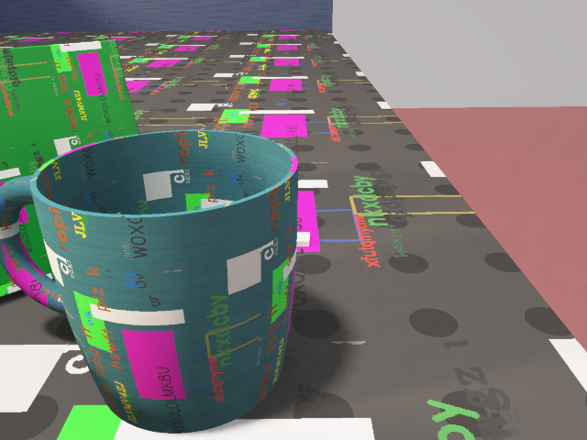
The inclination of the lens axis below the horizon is 25°.
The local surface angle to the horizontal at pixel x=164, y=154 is 90°.
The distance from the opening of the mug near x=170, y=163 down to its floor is 75 millimeters.
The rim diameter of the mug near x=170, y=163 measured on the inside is 76 millimeters.
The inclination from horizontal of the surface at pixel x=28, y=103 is 75°.
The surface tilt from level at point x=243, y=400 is 80°.
